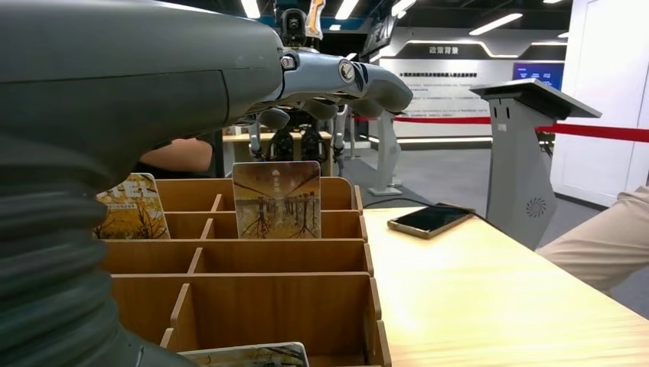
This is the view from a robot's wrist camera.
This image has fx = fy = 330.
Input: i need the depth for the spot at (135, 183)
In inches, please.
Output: around 8.1 inches
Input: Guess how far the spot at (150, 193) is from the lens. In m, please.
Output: around 0.210 meters
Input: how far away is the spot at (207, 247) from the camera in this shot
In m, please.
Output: around 0.208 meters
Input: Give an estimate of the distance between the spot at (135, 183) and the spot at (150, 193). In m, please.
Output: around 0.010 meters
